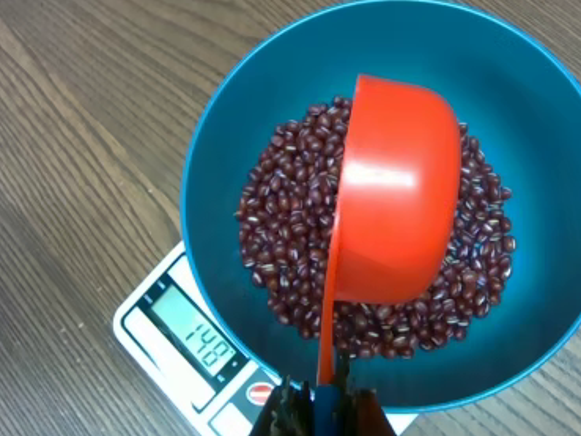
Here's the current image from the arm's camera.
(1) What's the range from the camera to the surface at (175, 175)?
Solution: 0.324 metres.
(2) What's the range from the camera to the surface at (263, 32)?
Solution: 0.343 metres.
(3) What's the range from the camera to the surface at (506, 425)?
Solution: 0.256 metres.
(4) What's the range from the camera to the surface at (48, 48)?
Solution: 0.365 metres.
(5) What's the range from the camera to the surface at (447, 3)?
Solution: 0.208 metres.
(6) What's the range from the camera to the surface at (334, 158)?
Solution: 0.249 metres.
